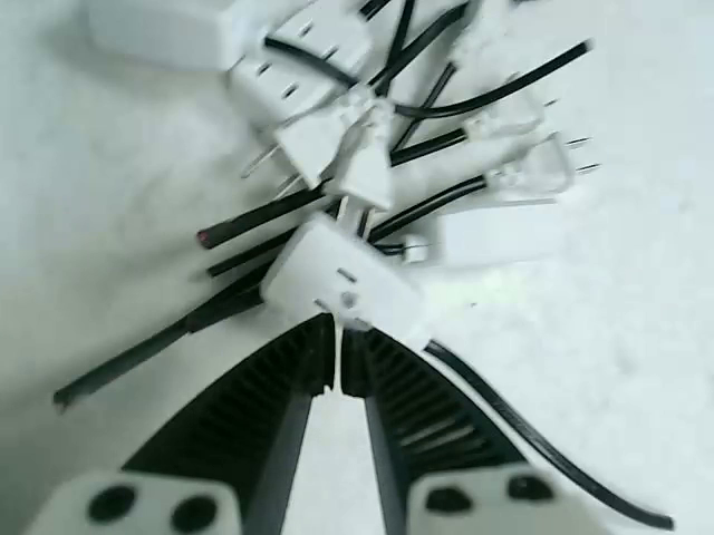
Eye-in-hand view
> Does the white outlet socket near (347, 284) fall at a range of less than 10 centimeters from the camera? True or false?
False.
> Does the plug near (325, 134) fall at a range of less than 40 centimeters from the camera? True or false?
True.
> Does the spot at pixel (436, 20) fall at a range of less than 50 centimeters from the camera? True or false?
True.
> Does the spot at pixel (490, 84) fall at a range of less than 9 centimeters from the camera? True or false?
False.
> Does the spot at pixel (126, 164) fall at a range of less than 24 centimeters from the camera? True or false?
True.
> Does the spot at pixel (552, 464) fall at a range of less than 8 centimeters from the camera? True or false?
False.
